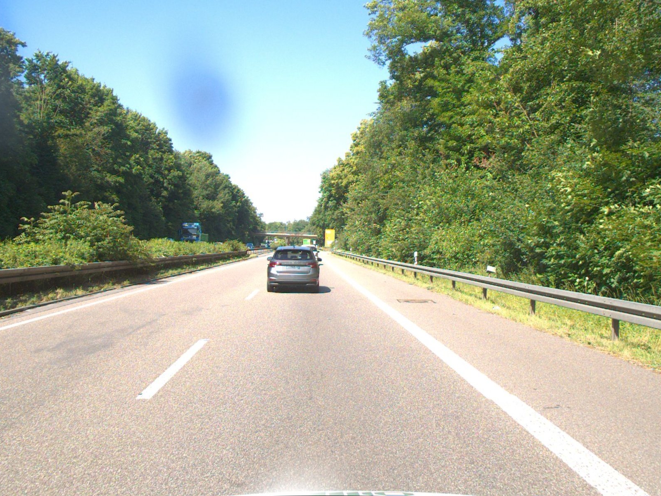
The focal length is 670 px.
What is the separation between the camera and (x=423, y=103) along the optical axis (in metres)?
48.2

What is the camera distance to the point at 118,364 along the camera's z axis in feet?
28.1

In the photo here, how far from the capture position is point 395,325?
13028 millimetres

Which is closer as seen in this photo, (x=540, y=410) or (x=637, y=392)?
(x=540, y=410)

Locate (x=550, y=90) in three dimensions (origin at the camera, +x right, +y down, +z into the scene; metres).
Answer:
(8.15, -5.54, 24.70)

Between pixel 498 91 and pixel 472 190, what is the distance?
8132 mm

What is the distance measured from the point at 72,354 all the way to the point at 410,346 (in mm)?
4935

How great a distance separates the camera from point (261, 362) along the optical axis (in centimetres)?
885

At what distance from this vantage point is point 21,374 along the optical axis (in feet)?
25.4

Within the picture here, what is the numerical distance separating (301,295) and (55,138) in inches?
1965

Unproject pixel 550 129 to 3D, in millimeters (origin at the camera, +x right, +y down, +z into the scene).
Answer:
(7164, -3659, 21734)

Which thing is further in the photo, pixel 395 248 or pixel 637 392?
pixel 395 248

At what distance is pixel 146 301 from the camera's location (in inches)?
691

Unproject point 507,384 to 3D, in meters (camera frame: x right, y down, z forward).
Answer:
(2.00, 1.47, 7.56)

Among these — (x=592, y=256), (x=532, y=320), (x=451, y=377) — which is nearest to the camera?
(x=451, y=377)

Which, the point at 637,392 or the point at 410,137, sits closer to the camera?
the point at 637,392

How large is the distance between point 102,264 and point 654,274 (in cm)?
1636

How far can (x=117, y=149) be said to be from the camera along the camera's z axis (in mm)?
78289

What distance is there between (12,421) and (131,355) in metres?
3.41

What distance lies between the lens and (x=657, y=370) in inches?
338

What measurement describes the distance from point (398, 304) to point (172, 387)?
446 inches

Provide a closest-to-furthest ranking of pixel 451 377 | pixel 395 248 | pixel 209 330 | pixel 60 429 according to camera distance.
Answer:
pixel 60 429
pixel 451 377
pixel 209 330
pixel 395 248

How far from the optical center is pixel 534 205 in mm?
17819
